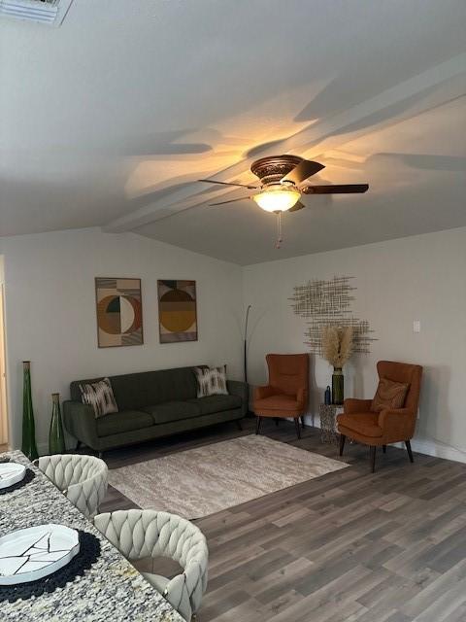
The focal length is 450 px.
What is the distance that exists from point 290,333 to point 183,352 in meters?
1.49

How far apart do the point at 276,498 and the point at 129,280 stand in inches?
127

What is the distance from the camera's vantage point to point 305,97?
2285 millimetres

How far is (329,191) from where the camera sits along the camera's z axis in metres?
2.91

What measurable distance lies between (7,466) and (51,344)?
10.7 feet

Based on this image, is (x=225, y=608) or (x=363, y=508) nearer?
(x=225, y=608)

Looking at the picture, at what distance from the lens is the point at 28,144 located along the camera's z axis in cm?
232

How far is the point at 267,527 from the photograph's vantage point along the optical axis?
3.24 m

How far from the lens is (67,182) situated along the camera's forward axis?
315cm

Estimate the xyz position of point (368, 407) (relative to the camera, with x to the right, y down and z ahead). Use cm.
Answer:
(143, 102, 478)

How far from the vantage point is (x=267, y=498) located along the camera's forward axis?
3.72 m

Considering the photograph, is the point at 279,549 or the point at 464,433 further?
the point at 464,433

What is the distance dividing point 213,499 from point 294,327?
116 inches

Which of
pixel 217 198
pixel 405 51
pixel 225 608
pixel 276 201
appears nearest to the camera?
pixel 405 51

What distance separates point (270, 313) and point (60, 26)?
210 inches

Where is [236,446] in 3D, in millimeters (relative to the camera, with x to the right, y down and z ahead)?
(38, 1530, 5121)

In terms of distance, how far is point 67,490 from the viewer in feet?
6.47

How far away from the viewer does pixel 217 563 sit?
2.79 m

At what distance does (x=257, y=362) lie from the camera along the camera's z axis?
22.3ft

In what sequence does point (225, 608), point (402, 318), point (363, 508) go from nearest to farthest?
point (225, 608), point (363, 508), point (402, 318)

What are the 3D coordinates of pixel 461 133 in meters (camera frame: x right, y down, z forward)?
(1.37, -1.06, 2.71)

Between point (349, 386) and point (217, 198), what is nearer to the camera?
point (217, 198)

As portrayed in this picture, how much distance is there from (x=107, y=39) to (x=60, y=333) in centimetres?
415
